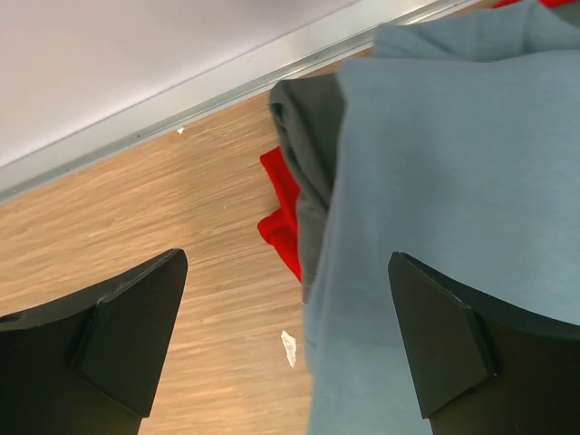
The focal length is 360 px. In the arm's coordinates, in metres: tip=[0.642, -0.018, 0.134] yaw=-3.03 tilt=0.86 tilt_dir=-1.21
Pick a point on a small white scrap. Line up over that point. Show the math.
Small white scrap: at (288, 342)
Going straight down, the gripper lands at: (311, 245)
Offset right in the picture ≈ -0.031 m
Offset up in the picture ≈ -0.084 m
Picture right, in the arm's axes = (cos(yaw), sin(yaw)) = (cos(-3.03), sin(-3.03)) = (-0.994, -0.111)
Picture up, in the arm's axes = (-sin(yaw), cos(yaw)) = (0.111, -0.994)
Move = offset right · picture right + offset up · picture up = -0.031 · (-0.994, -0.111) + (-0.084) · (0.111, -0.994) = (0.021, 0.087) m
Target = tip + move = (0.642, -0.018) + (0.021, 0.087) = (0.663, 0.069) m
Distance to move = √(0.021² + 0.087²) = 0.089 m
Lined up before moving (within 0.02 m)? 0.089 ≥ 0.02, so no
